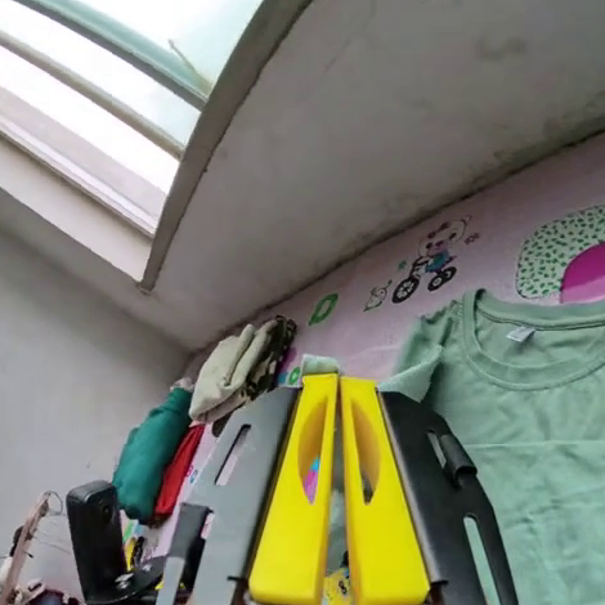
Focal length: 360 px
From the camera, how far is the surface at (225,399)?

Around 0.77 m.

In three-dimensional space, how far apart are the surface at (157,370) and the surface at (48,515)?

Around 1.06 m.

what depth is the surface at (41,363) at

Around 1.81 m.

How far into the scene is the surface at (157,370), counting from the camera?

Around 2.14 m.

I'm wondering how far the surface at (492,393) is from the surface at (55,500).

Around 2.04 m.

farther from camera: the surface at (492,393) or the surface at (48,515)?

The surface at (48,515).

Say which is more distant from the camera: the surface at (55,500) or the surface at (491,157).

The surface at (55,500).

